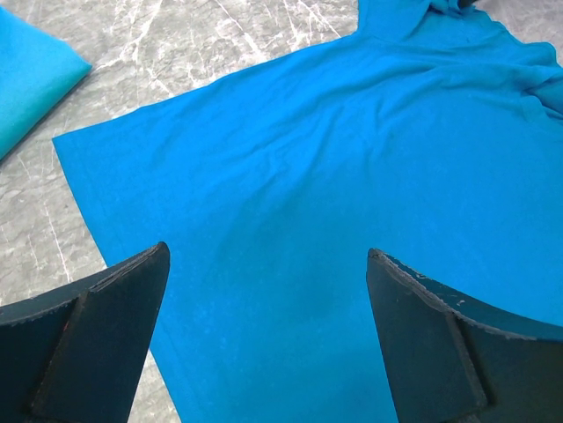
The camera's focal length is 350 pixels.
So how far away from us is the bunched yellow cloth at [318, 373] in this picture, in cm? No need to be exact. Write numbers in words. no bunched yellow cloth in view
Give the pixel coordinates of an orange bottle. no orange bottle visible
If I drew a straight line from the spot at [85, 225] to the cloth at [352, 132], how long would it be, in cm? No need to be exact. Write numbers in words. thirty centimetres
